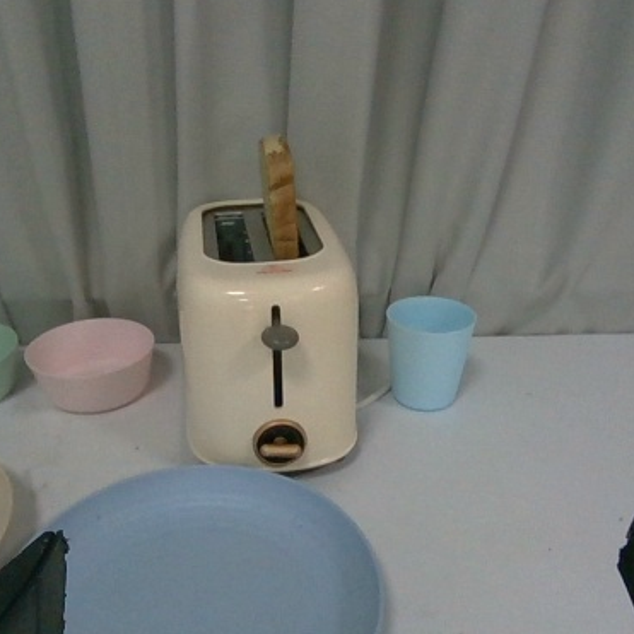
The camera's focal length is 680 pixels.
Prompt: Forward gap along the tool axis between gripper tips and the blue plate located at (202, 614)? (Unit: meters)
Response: 0.22 m

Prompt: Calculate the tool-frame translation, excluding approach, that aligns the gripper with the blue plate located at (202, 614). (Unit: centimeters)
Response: 5 cm left, 26 cm down

